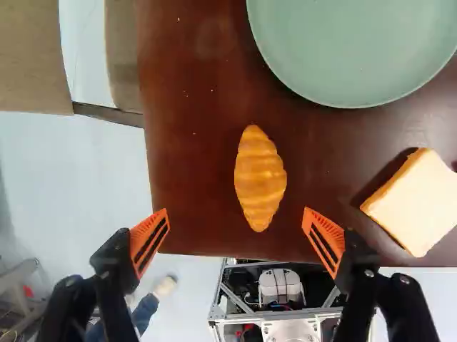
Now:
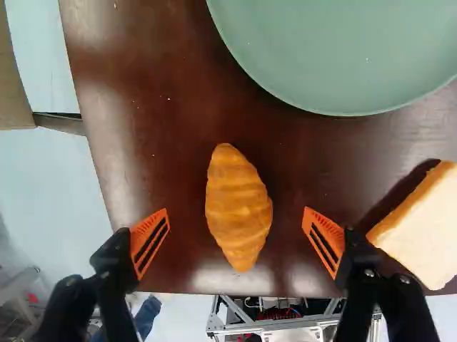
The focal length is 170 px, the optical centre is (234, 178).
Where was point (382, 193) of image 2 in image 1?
[373, 173]
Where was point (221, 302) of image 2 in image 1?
[222, 294]
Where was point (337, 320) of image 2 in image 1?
[335, 314]
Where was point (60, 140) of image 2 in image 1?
[77, 134]
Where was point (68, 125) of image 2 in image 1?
[105, 115]
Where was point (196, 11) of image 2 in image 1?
[239, 28]
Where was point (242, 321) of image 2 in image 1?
[242, 311]
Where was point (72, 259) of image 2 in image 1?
[74, 251]
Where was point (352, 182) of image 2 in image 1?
[349, 162]
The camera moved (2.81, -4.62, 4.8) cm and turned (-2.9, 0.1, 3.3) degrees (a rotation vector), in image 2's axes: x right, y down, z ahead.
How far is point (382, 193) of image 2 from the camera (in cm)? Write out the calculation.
Match in image 1: (373, 173)
Lens distortion: small
Corrected for the turn = (373, 173) rotated by (2.9, -0.1, -3.3) degrees = (372, 156)
Parallax in y = 156 - 193 = -37 px
Pixels from centre = 156 - 178 = -22 px
Depth = (focal length · move down - pixels from centre · move ahead) / parallax = (170 · (-4.62) - (-22) · 4.8) / (-37) = (-785.4 - (-105.6)) / (-37) = -679.8 / (-37) = 18.4 cm
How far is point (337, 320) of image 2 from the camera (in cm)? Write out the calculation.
Match in image 1: (335, 314)
Lens distortion: too large to triangulate
Depth by eye ≈ 49.5 cm
